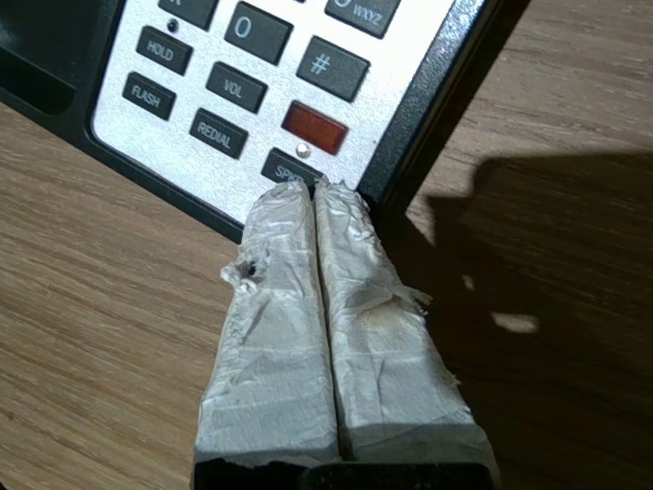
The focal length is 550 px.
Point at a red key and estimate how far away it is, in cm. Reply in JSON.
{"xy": [314, 126], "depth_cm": 12.6}
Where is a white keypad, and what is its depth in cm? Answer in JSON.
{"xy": [261, 34], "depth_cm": 12.6}
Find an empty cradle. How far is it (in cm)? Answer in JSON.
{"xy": [30, 9], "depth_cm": 16.0}
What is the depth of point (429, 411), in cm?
7.4
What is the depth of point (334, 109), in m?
0.123
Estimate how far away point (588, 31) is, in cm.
13.2
